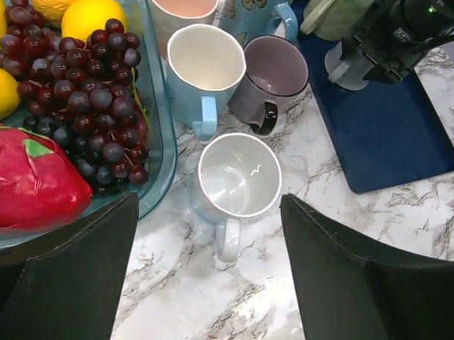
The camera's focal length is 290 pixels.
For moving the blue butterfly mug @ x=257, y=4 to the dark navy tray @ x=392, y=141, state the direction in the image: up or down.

down

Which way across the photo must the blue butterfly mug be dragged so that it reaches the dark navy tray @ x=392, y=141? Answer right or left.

right

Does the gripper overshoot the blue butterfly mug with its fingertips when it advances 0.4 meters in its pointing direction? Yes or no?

yes

